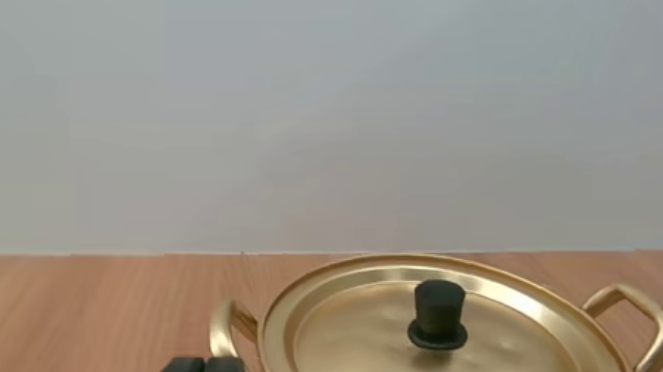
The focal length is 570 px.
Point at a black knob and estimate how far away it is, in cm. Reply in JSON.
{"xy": [437, 328], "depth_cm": 26.3}
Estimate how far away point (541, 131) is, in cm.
46.7
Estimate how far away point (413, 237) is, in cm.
51.0
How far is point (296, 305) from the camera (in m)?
0.306
